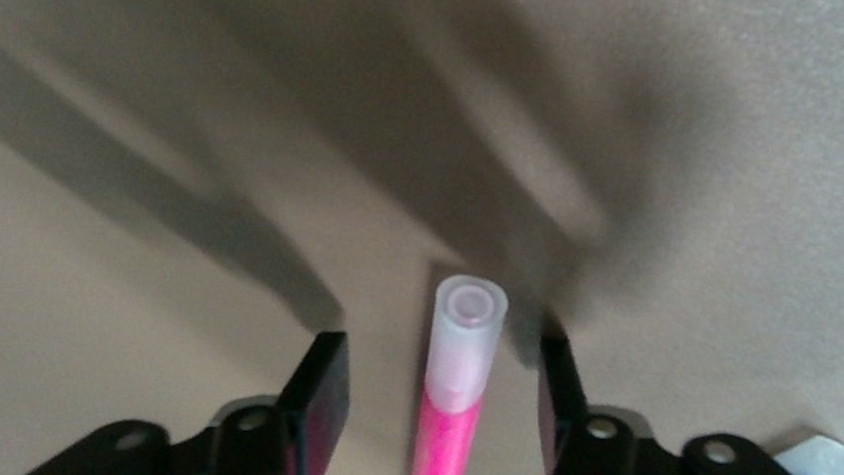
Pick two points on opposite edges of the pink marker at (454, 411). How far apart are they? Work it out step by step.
Physical size ≈ 1.4 cm
Opposite edges: (422, 407), (478, 414)
Apparent size = √((478 - 422)² + (414 - 407)²) = 56 px
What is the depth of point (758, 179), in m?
0.11
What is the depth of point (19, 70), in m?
0.12
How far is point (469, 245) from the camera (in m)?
0.13
